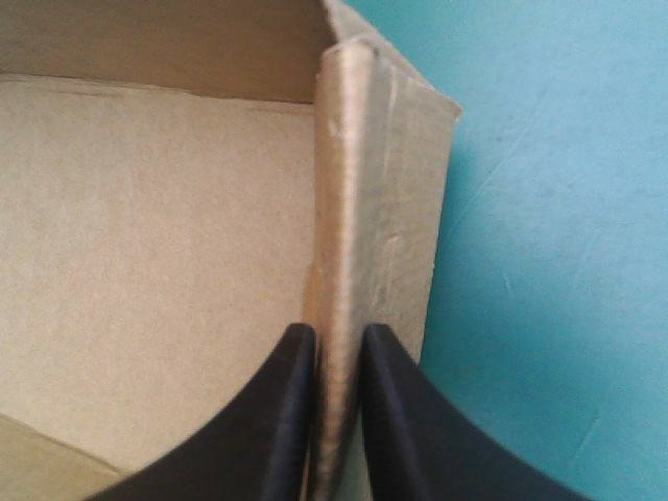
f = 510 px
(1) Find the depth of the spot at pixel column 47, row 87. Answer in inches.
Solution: About 10.4in.
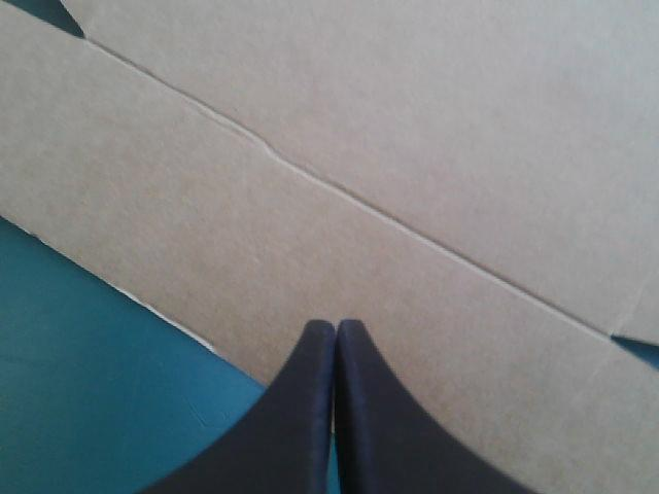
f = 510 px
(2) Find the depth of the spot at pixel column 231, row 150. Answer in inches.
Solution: About 9.9in.
